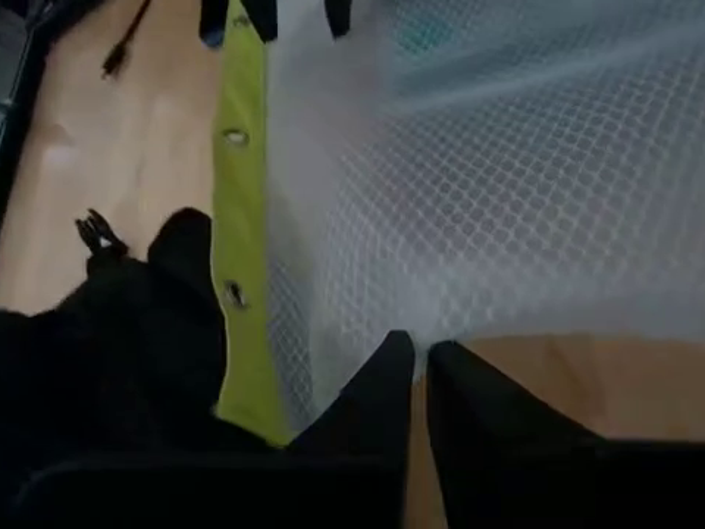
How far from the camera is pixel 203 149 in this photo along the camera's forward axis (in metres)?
0.32

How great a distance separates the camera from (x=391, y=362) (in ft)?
0.28

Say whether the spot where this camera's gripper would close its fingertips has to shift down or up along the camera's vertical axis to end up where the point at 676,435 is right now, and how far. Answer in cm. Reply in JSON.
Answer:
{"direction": "down", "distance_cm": 3.3}

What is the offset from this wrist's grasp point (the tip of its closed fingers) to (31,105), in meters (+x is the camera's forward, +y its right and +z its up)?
(0.419, -0.366, 0.195)

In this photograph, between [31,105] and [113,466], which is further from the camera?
[31,105]

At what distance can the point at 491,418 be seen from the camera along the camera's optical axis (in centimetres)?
6.4

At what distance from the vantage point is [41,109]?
20.29 inches

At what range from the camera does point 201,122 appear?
0.34m

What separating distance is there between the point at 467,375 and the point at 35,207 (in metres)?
0.48

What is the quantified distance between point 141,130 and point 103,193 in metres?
0.06

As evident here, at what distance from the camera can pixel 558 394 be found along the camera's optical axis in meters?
0.16

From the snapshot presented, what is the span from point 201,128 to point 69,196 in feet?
0.53

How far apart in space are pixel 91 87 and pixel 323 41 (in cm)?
31.8

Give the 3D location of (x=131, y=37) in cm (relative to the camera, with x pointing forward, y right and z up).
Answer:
(45.1, -20.9, 21.4)

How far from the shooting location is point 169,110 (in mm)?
367

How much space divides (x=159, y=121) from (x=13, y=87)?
0.962 feet

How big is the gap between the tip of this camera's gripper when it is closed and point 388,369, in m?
0.03

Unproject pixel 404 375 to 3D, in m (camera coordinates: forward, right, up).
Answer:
(0.079, 0.009, -0.019)

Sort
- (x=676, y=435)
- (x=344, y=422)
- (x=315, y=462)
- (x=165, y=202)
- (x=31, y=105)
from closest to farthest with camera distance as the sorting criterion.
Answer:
(x=315, y=462), (x=344, y=422), (x=676, y=435), (x=165, y=202), (x=31, y=105)

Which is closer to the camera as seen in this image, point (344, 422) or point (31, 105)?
point (344, 422)

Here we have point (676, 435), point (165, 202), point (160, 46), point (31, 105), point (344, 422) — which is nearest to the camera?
point (344, 422)

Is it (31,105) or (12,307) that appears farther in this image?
(31,105)

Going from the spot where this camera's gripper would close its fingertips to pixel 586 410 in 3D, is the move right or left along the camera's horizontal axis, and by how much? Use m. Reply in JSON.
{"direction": "right", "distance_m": 0.066}

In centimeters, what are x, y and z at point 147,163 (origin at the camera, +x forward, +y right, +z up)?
(35.8, -15.3, 7.5)

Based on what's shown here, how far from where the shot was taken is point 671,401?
14.5 centimetres

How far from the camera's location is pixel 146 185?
349 millimetres

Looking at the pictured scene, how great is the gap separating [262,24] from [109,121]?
26.2 centimetres
